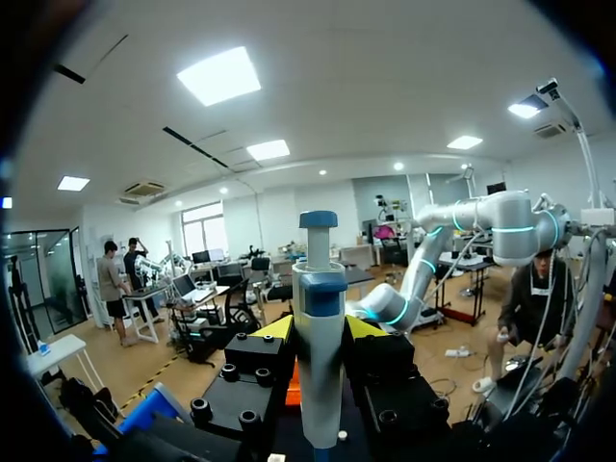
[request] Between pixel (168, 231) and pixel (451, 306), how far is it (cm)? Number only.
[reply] 708.4
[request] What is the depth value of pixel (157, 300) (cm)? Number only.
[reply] 362.5
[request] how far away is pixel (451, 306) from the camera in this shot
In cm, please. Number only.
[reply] 233.7
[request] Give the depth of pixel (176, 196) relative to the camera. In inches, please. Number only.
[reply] 148.8
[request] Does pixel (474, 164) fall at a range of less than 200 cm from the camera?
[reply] No
